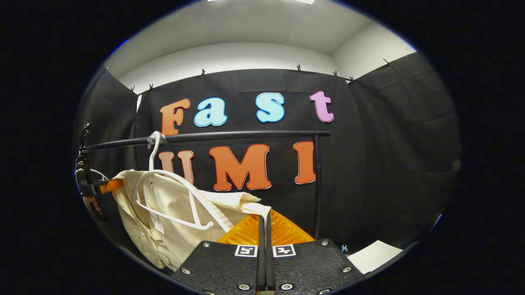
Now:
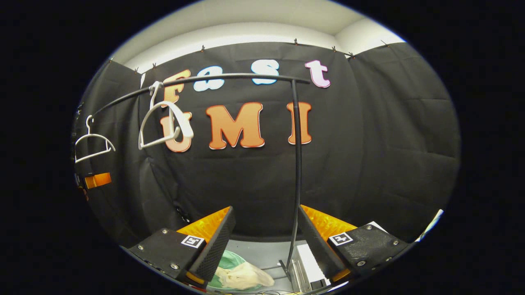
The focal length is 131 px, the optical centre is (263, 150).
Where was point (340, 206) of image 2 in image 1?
[344, 233]
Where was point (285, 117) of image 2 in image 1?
[291, 157]
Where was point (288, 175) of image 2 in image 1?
[295, 213]
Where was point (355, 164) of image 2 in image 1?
[358, 194]
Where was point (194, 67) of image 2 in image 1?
[193, 97]
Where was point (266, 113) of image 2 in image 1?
[272, 154]
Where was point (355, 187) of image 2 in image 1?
[358, 214]
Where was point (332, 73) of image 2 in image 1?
[334, 104]
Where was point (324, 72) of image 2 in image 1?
[328, 104]
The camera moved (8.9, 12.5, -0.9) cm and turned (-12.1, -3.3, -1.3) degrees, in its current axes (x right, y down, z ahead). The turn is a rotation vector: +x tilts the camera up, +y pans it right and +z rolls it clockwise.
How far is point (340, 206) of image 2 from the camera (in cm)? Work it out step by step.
Match in image 1: (344, 233)
Lens distortion: too large to triangulate
Estimated depth ≈ 89.1 cm
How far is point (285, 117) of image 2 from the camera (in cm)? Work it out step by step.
Match in image 1: (291, 157)
Lens distortion: too large to triangulate
Estimated depth ≈ 80.5 cm
